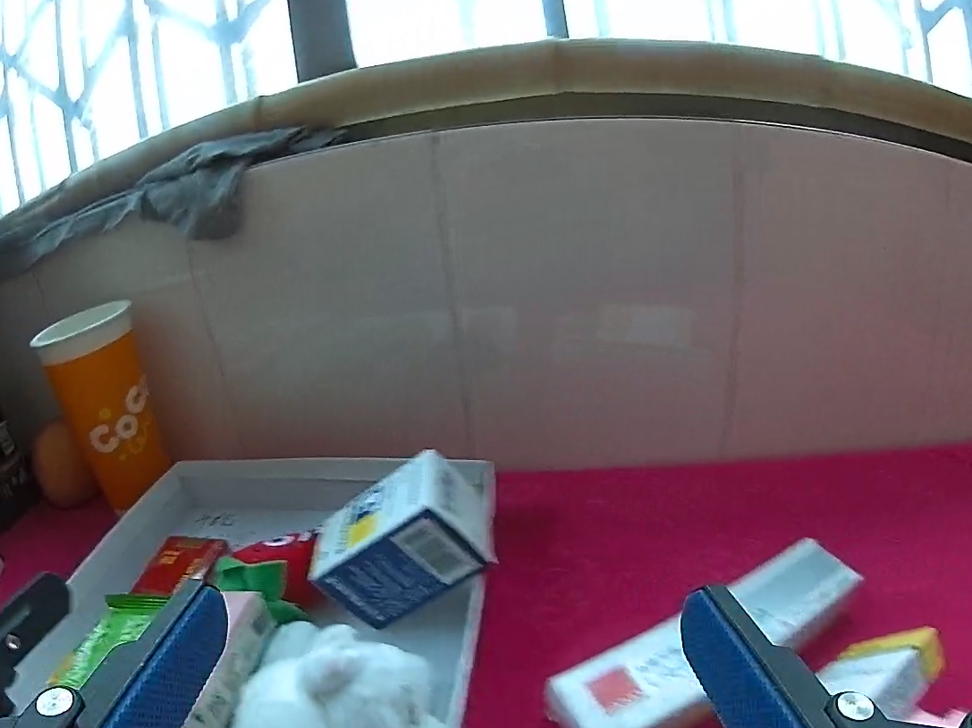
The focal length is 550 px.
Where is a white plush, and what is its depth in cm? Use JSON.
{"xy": [337, 705], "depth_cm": 19.5}
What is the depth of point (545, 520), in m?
0.362
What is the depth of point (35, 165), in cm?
56.3
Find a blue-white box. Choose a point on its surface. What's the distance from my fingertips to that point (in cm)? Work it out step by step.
Where the fingertips would meet: pixel (457, 593), depth ~ 12.9 cm
Blue-white box: pixel (412, 535), depth ~ 25.5 cm
Ahead = object depth - fingertip depth = 25.5 - 12.9 = 12.6 cm
Right of the fingertips ~ -2.0 cm
Down from the fingertips ~ 0.7 cm
Straight-line distance = sqrt(ahead**2 + right**2 + down**2) = sqrt(12.6**2 + (-2.0)**2 + 0.7**2) = 12.8 cm
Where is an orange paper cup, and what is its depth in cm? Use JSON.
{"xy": [89, 357], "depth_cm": 32.9}
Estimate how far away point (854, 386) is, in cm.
34.1
